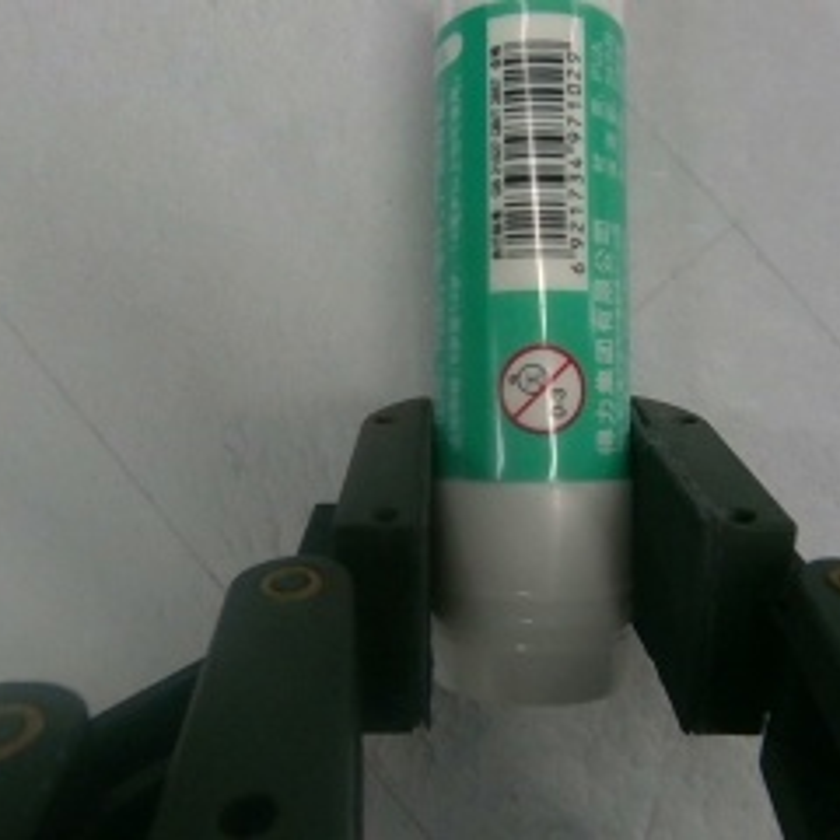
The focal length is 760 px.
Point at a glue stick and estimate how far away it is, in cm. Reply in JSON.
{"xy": [530, 82], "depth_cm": 8.6}
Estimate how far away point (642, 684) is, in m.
0.11
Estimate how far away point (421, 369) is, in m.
0.11
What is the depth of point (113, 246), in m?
0.11
